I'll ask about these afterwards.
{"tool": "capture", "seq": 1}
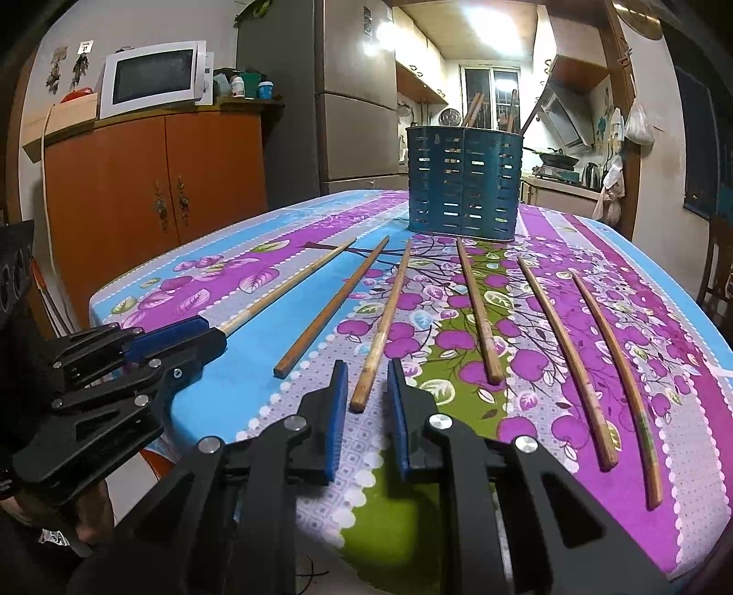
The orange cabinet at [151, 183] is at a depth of 59.2 centimetres.
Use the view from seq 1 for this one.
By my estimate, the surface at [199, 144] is 68.9 centimetres from the camera.
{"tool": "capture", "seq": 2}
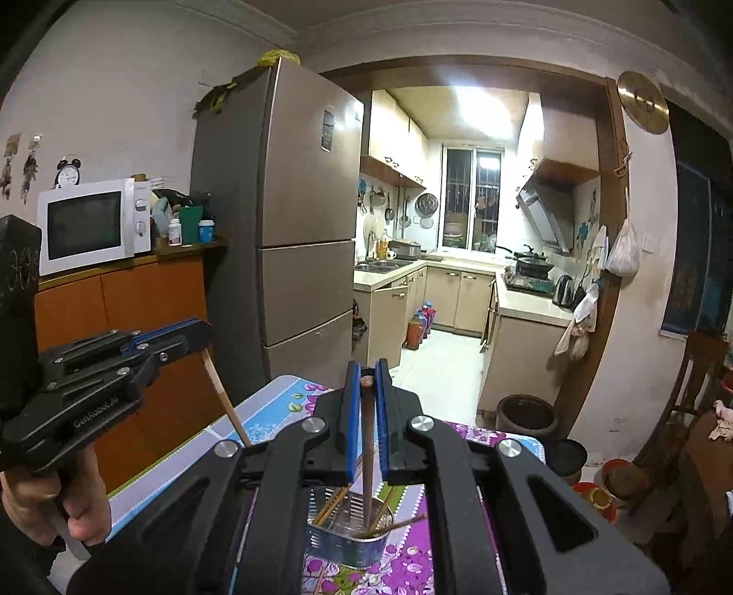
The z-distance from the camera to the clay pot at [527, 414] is 138.7 centimetres.
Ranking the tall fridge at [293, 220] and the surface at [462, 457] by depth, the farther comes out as the tall fridge at [293, 220].
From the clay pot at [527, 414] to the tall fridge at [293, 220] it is 161.3 centimetres.
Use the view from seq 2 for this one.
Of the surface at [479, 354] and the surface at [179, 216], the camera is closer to the surface at [179, 216].
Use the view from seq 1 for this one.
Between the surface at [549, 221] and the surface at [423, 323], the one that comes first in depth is the surface at [423, 323].
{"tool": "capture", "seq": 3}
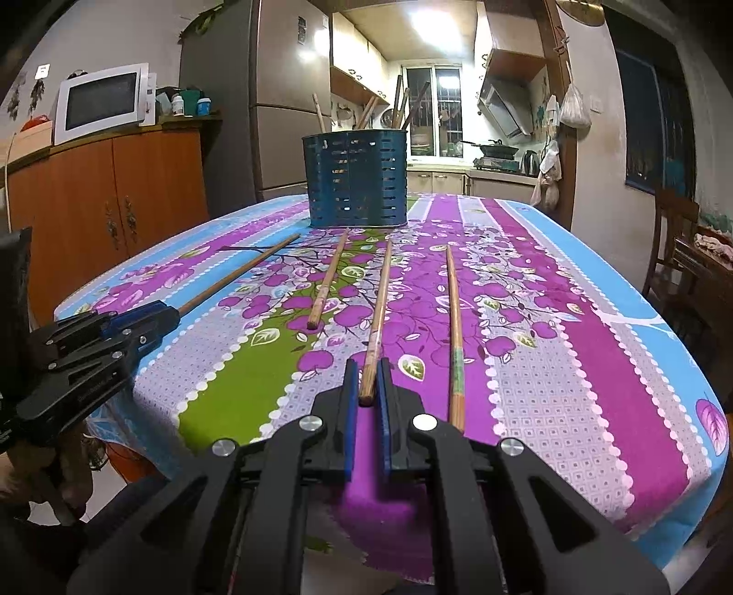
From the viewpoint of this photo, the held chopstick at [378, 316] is 17.3 centimetres away.
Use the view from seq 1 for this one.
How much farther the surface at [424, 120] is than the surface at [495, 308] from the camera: 279.7 centimetres.
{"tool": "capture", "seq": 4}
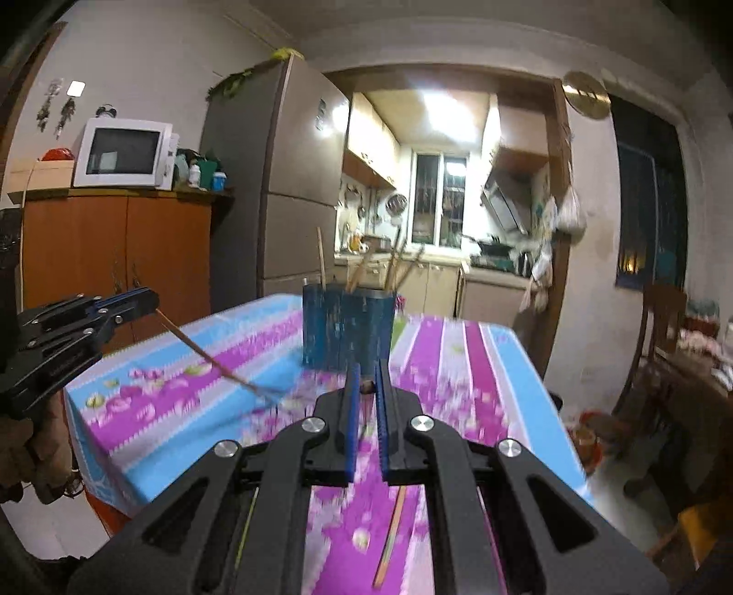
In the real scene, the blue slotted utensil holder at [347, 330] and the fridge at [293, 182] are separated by 93.2 centimetres, point to point.
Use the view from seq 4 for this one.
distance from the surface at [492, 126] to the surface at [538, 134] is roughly 53.9 centimetres
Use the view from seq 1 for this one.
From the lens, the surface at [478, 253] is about 28.5 centimetres away.
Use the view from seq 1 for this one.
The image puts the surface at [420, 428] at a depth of 7.9 centimetres.
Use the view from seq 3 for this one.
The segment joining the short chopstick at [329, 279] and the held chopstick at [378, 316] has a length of 7.2 centimetres.
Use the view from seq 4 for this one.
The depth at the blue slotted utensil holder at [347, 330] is 42.4 centimetres.
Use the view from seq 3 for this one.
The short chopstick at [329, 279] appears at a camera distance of 22.7 centimetres.
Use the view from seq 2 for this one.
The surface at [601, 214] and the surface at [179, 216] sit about 190.5 centimetres from each other.
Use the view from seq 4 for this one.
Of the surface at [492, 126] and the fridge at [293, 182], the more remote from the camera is the surface at [492, 126].
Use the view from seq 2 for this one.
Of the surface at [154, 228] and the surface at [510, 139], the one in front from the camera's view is the surface at [154, 228].
